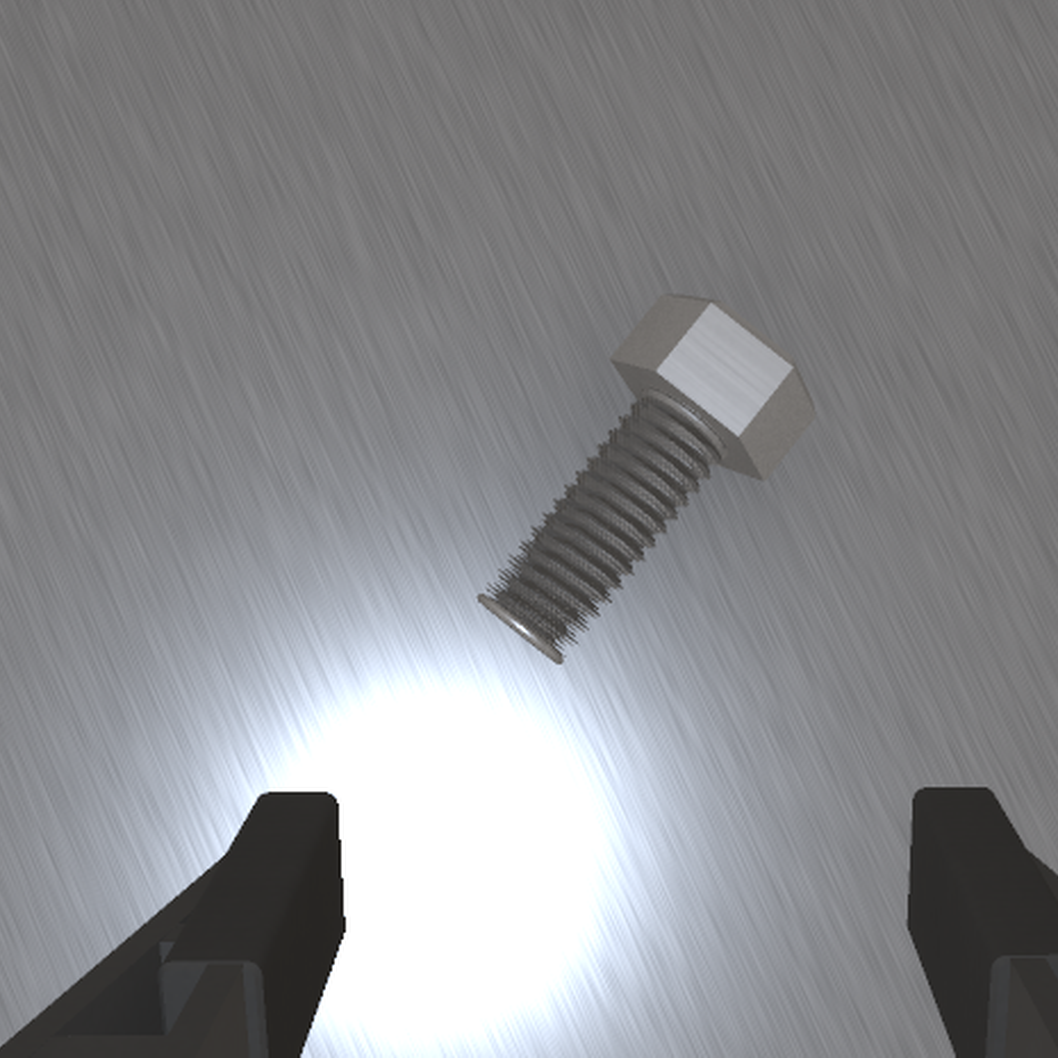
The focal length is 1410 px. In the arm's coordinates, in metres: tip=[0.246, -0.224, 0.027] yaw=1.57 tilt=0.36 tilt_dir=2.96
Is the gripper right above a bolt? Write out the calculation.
Bolt: at (656, 458)
Where the gripper would land: (585, 784)
Offset right in the image ≈ 0.012 m
Offset up in the image ≈ 0.058 m
Image right, in the arm's axes = (cos(yaw), sin(yaw)) = (cos(1.57), sin(1.57)) = (0.001, 1.000)
Image up, in the arm's axes = (-sin(yaw), cos(yaw)) = (-1.000, 0.001)
Move = offset right * image right + offset up * image up = 0.012 * (0.001, 1.000) + 0.058 * (-1.000, 0.001) = (-0.058, 0.012) m
New position = tip + move = (0.246, -0.224) + (-0.058, 0.012) = (0.188, -0.212) m
Length of the move = sqrt((-0.058)^2 + 0.012^2) = 0.059 m
Lined up (within 0.02 m)? 0.059 >= 0.02, so no
